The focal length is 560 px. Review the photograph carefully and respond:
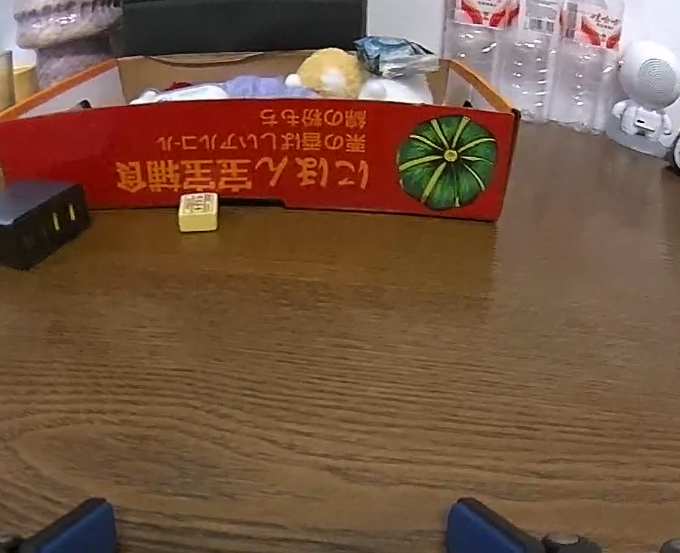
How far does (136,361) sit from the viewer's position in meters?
0.21

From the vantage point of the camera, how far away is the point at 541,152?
49.8 cm

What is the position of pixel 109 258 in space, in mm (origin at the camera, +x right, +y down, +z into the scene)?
(-122, -12, 283)

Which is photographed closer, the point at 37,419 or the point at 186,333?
the point at 37,419

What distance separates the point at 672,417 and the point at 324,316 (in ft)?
0.51

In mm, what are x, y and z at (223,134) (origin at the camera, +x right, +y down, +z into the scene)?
(-65, -83, 311)

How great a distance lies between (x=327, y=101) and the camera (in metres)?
0.30

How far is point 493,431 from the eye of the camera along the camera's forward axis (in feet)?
0.62

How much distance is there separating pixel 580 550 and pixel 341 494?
0.09 m

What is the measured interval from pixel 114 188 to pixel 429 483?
0.26m

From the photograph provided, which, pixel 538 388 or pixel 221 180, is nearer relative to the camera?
pixel 538 388

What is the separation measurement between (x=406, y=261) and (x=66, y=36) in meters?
0.49

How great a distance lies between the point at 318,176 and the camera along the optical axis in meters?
0.33

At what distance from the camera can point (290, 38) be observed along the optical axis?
0.53 meters

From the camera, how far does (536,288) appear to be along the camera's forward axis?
27.7cm

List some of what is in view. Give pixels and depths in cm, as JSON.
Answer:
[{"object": "pale yellow tile", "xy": [198, 210], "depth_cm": 30.9}, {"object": "brown wood-grain table", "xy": [321, 374], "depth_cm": 21.0}, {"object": "red box", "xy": [253, 161], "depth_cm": 32.1}, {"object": "black charger", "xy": [21, 221], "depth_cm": 26.2}]

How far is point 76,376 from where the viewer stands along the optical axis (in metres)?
0.20

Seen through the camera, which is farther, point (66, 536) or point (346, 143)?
point (346, 143)
